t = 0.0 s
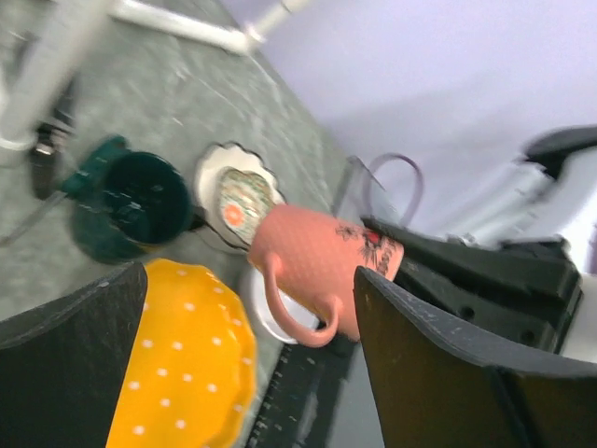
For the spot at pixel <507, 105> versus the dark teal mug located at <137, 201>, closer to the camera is the dark teal mug located at <137, 201>.
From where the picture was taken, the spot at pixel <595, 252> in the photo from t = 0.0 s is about 0.412 m away.
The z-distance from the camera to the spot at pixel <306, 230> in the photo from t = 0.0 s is 0.249 m.
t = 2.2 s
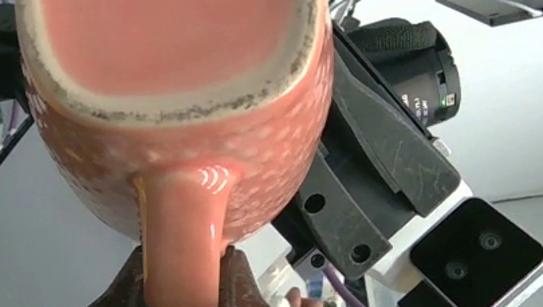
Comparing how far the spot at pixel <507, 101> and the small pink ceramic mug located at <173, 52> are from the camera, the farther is the spot at pixel <507, 101>.
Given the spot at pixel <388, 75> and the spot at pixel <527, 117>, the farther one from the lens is the spot at pixel <527, 117>.
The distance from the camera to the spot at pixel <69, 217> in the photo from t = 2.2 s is 0.677 m.
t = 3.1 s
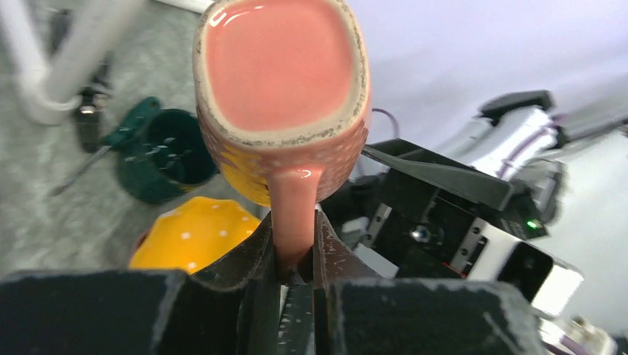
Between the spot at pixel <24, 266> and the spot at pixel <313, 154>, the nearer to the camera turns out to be the spot at pixel <313, 154>.
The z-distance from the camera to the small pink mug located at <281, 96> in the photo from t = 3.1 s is 0.077 m.
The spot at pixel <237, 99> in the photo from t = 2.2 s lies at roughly 0.079 m from the camera.
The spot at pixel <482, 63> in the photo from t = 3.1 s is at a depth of 0.664 m.
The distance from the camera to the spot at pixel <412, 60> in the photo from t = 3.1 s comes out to 0.680 m.
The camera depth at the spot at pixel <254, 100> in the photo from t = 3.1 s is 0.077 m.
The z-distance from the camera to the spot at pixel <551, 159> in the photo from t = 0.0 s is 0.525 m.
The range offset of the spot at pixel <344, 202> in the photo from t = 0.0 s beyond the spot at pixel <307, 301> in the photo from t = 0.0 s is 0.484 m.
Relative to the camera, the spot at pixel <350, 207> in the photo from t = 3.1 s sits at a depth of 0.561 m.
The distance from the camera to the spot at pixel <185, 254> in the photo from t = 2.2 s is 0.091 m.
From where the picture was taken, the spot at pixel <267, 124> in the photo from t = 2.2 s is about 0.084 m away.
